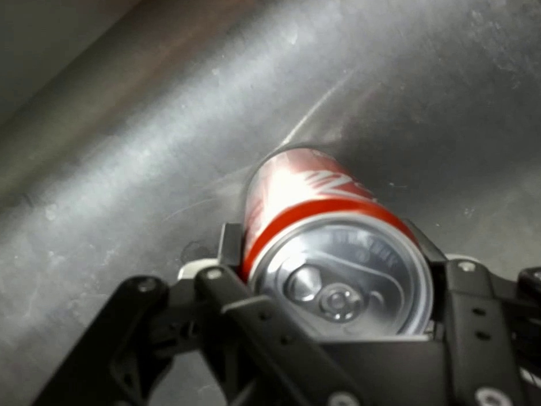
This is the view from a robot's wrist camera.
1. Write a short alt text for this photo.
A black robot gripper holds a red drink can against a metal surface.
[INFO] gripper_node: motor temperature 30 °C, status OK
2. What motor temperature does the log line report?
30 °C
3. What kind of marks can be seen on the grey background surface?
Scratches and small scuffs
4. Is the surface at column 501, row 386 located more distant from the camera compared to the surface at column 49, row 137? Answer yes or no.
No
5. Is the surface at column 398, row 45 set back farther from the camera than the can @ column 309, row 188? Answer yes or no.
Yes
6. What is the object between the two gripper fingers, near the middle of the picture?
A red drink can
